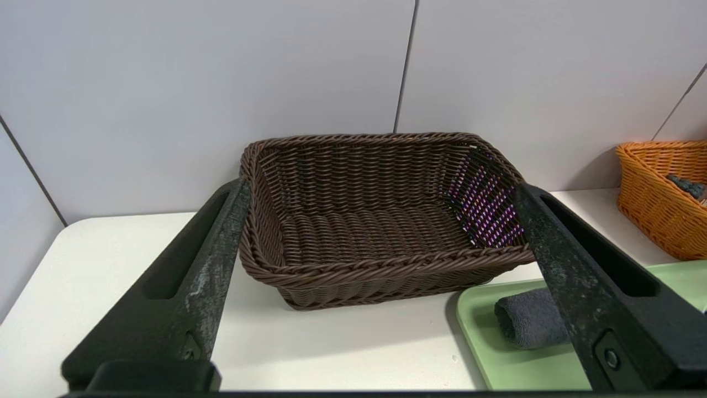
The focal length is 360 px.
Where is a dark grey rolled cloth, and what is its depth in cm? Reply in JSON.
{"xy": [529, 317], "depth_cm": 31.9}
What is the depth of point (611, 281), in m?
0.078
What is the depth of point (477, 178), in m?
0.442
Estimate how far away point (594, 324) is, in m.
0.081
